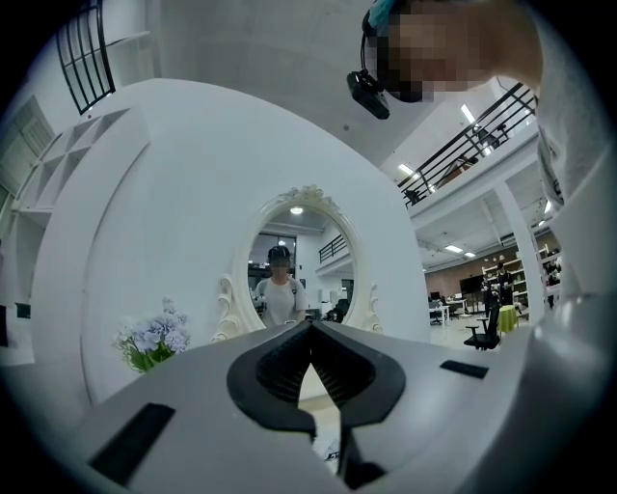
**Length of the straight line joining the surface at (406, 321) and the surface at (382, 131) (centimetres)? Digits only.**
455.4

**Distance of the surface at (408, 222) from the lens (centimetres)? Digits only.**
105.0

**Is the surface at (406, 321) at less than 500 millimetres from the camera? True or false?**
False

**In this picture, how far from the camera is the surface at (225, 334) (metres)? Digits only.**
0.365

